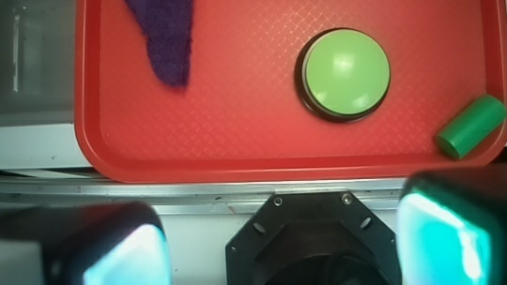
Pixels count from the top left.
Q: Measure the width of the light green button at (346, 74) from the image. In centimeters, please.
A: 7.3
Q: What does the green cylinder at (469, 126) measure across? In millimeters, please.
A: 32
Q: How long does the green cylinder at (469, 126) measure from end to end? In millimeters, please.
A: 72
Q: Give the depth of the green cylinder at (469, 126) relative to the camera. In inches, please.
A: 10.9
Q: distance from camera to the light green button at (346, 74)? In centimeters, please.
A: 26.2
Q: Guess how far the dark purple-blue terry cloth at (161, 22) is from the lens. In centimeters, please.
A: 28.5
